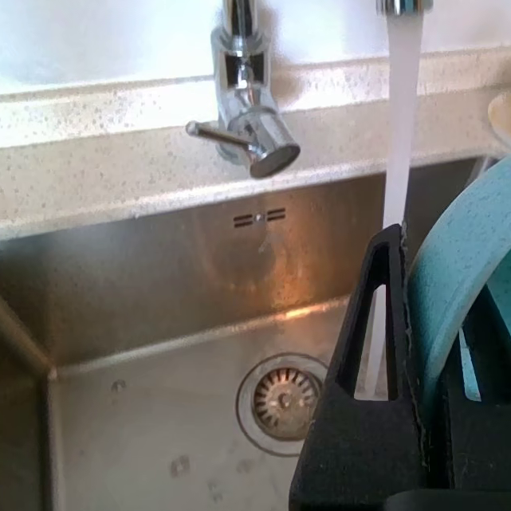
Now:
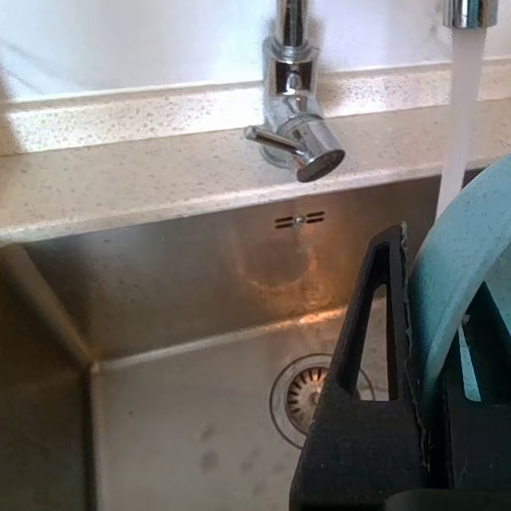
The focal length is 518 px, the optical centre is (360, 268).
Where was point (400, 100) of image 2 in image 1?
[362, 93]
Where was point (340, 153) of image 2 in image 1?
[294, 148]
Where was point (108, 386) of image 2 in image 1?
[67, 393]
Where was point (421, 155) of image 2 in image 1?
[383, 148]
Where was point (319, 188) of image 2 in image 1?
[277, 184]
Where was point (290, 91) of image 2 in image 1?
[242, 84]
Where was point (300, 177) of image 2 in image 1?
[254, 173]
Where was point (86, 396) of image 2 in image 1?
[43, 404]
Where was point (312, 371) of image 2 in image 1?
[280, 372]
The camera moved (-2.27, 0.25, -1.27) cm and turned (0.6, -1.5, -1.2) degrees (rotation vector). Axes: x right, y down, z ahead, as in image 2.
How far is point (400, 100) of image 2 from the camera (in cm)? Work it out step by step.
Same point in image 1: (362, 93)
Lens distortion: small
Without the rotation = (362, 93) rotated by (-0.6, 1.5, 1.2) degrees = (379, 99)
Shift in x = 379 − 400 = -21 px
Pixels from centre = 379 − 360 = 19 px
Depth = (focal length × move right − pixels from centre × move ahead) ÷ shift = (518 × (-2.27) − 19 × (-1.27)) ÷ (-21) = (-1175.86 − (-24.13)) ÷ (-21) = -1151.73 ÷ (-21) = 54.8 cm
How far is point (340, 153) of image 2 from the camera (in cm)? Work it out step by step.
Same point in image 1: (294, 148)
Lens distortion: small
Without the rotation = (294, 148) rotated by (-0.6, 1.5, 1.2) degrees = (310, 153)
Shift in x = 310 − 340 = -30 px
Pixels from centre = 310 − 360 = -50 px
Depth = (focal length × move right − pixels from centre × move ahead) ÷ shift = (518 × (-2.27) − (-50) × (-1.27)) ÷ (-30) = (-1175.86 − 63.5) ÷ (-30) = -1239.36 ÷ (-30) = 41.3 cm
